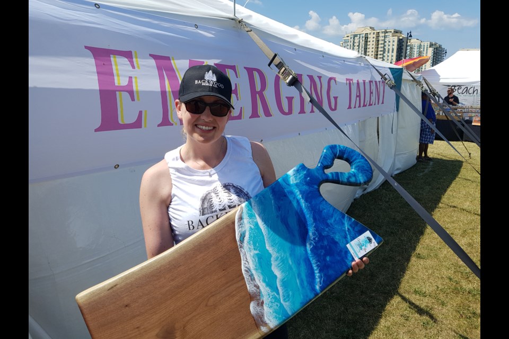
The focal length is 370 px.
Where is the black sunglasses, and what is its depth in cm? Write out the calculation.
Pixel: (203, 105)
Edge pixels: (184, 104), (229, 110)
Span in pixels = √((229 - 184)² + (110 - 104)²) = 45 px
Physical span ≈ 13.9 cm
Distance from the camera = focal length × physical span / span in pixels = 370 × 13.9 / 45 = 114.3 cm
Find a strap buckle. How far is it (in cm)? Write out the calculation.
Pixel: (284, 70)
Edge pixels: (272, 56), (292, 85)
Span in pixels = √((292 - 272)² + (85 - 56)²) = 35 px
Physical span ≈ 15.4 cm
Distance from the camera = focal length × physical span / span in pixels = 370 × 15.4 / 35 = 162.8 cm
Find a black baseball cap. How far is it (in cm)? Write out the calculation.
Pixel: (205, 83)
Edge pixels: (180, 82), (231, 85)
Span in pixels = √((231 - 180)² + (85 - 82)²) = 51 px
Physical span ≈ 15.4 cm
Distance from the camera = focal length × physical span / span in pixels = 370 × 15.4 / 51 = 111.7 cm
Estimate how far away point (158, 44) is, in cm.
168.7
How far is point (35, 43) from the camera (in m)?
1.320
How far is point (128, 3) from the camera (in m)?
1.658
